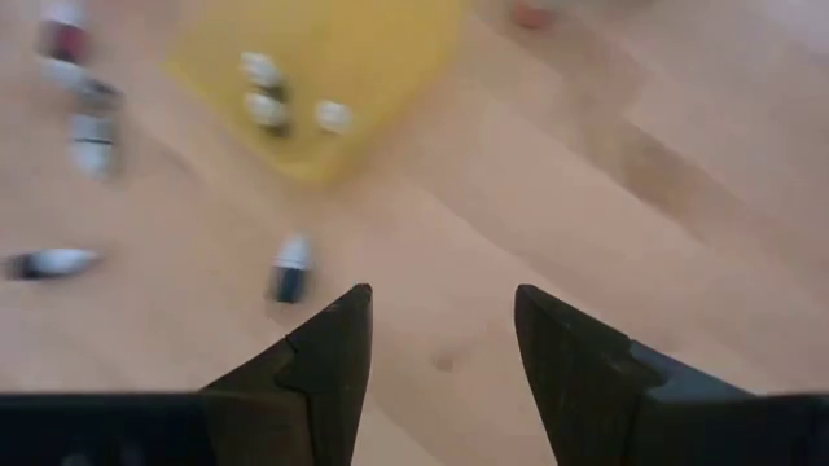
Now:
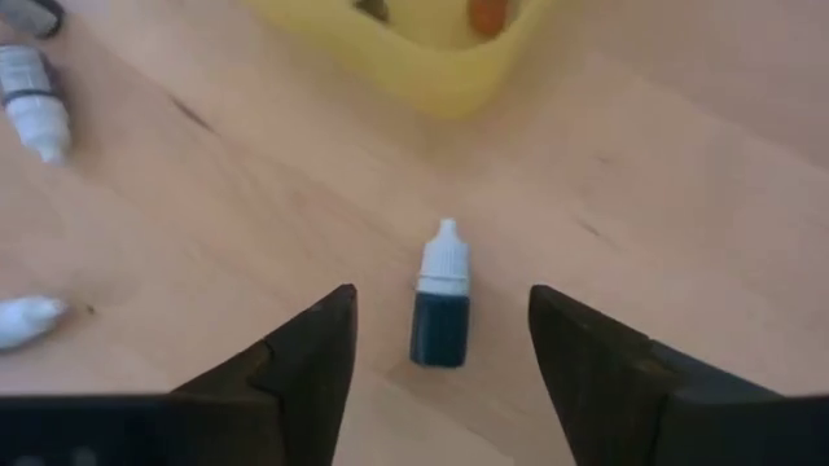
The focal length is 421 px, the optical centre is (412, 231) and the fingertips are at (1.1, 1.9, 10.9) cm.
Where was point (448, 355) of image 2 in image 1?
[287, 296]
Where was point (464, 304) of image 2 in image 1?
[298, 273]
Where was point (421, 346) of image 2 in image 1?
[276, 292]
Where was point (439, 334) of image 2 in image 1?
[286, 287]
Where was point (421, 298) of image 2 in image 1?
[277, 268]
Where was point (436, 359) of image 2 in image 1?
[283, 299]
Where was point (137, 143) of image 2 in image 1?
[151, 176]
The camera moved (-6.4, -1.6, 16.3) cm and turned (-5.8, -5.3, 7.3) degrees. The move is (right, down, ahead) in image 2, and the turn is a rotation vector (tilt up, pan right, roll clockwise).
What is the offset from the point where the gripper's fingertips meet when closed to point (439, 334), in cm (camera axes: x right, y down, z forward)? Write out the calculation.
Same point in image 1: (286, 287)
Lens distortion: small
With the camera's turn undone = (286, 287) rotated by (5.8, 5.3, -7.3) degrees = (333, 256)
Shift in x = 333 - 439 = -106 px
Pixels from centre = 333 - 412 = -79 px
Depth = (focal length * move right - pixels from centre * move ahead) / shift = (421 * (-6.4) - (-79) * 16.3) / (-106) = (-2694.4 - (-1287.7)) / (-106) = -1406.7 / (-106) = 13.3 cm
Right of the camera = (x - centre x) * depth / focal length = (439 - 412) * 13.3 / 421 = 0.9 cm
Down from the camera = (y - centre y) * depth / focal length = (334 - 231) * 13.3 / 421 = 3.3 cm
From the fingertips = (right, down, depth) - fingertips = (0.9, 3.3, 13.3) - (1.1, 1.9, 10.9) = (-0.2, 1.4, 2.4) cm
Between the fingers? no
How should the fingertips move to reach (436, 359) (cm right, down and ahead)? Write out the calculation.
Same point in image 1: (283, 299)
Lens distortion: small
With the camera's turn undone = (283, 299) rotated by (5.8, 5.3, -7.3) degrees = (332, 268)
Shift in x = 332 - 436 = -104 px
Pixels from centre = 332 - 412 = -80 px
Depth = (focal length * move right - pixels from centre * move ahead) / shift = (421 * (-6.4) - (-80) * 16.3) / (-104) = (-2694.4 - (-1304)) / (-104) = -1390.4 / (-104) = 13.4 cm
Right of the camera = (x - centre x) * depth / focal length = (436 - 412) * 13.4 / 421 = 0.8 cm
Down from the camera = (y - centre y) * depth / focal length = (359 - 231) * 13.4 / 421 = 4.1 cm
From the fingertips = (right, down, depth) - fingertips = (0.8, 4.1, 13.4) - (1.1, 1.9, 10.9) = (-0.3, 2.2, 2.5) cm
Between the fingers? no
